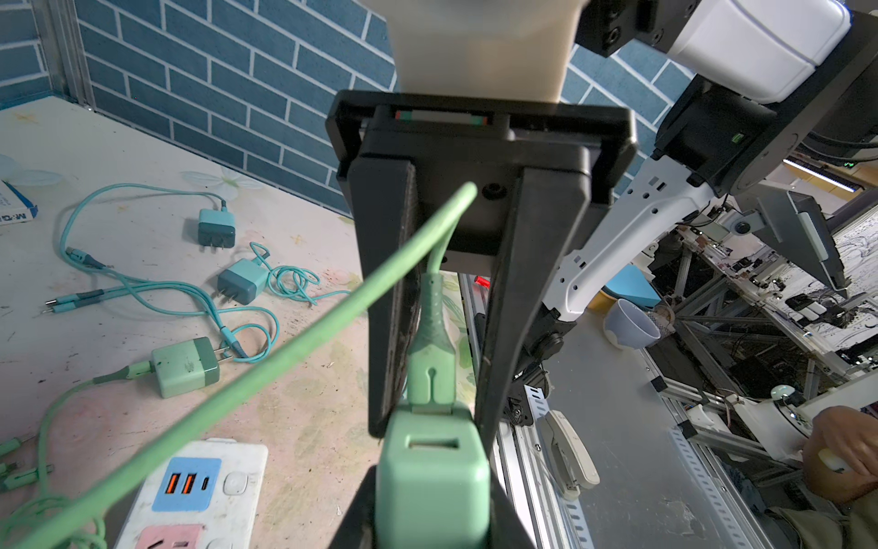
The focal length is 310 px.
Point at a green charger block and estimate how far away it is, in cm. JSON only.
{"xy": [434, 470], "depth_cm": 6.7}
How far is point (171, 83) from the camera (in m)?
0.53
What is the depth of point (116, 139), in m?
0.47
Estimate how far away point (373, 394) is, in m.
0.09
